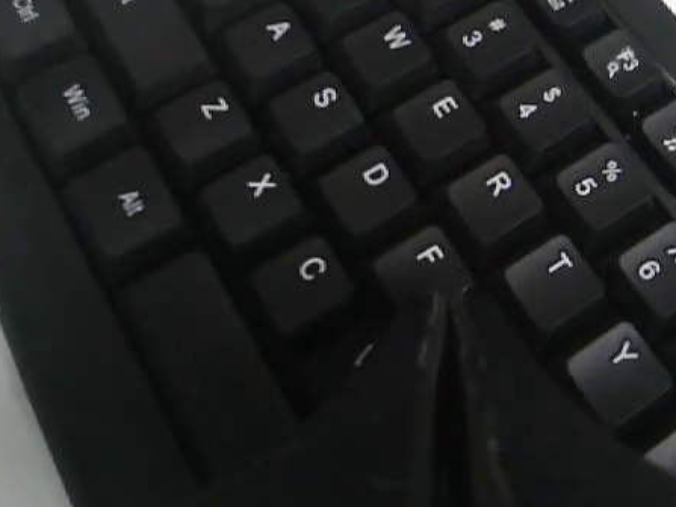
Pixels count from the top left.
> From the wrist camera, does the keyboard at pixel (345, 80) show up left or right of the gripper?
Left, I think.
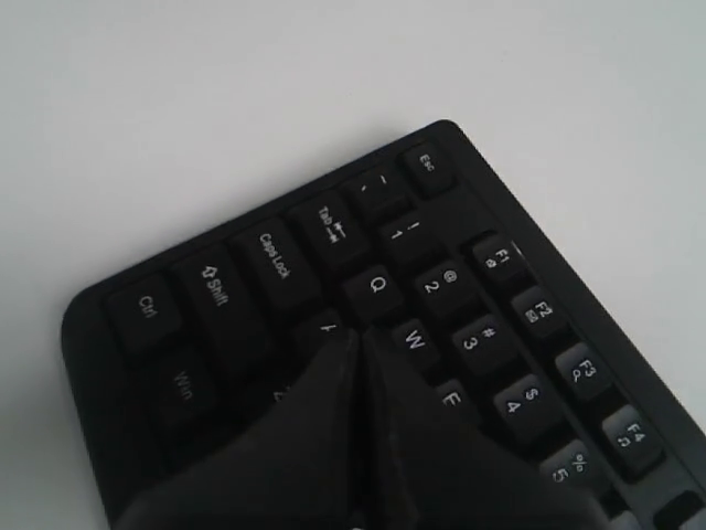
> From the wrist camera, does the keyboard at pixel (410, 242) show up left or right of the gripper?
Right, I think.
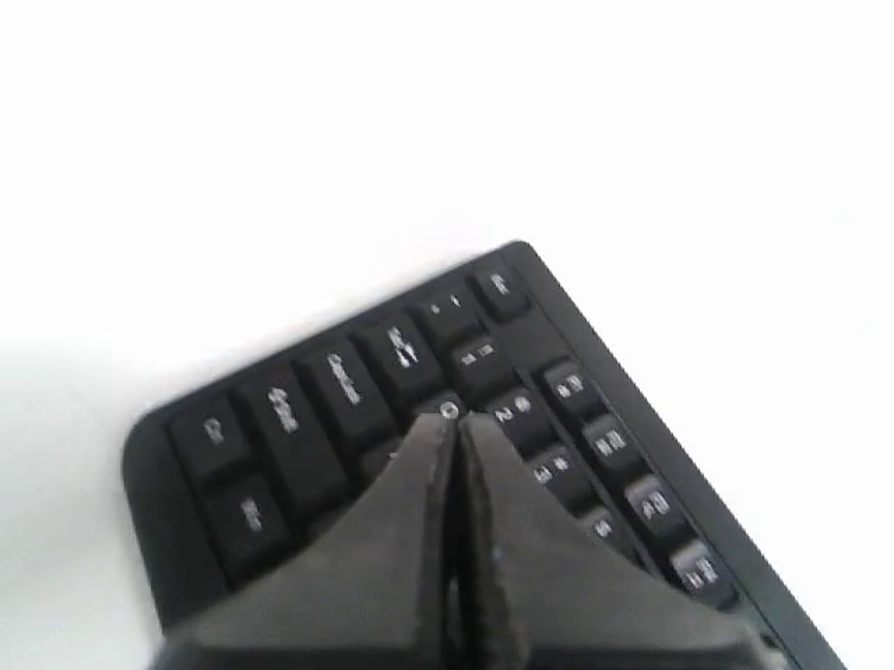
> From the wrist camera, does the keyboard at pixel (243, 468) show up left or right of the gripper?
Left, I think.
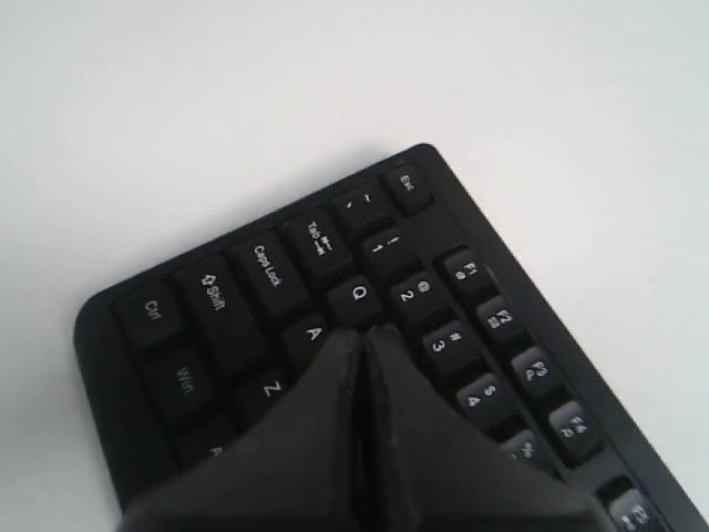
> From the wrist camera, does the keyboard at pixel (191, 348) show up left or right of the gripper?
Left, I think.
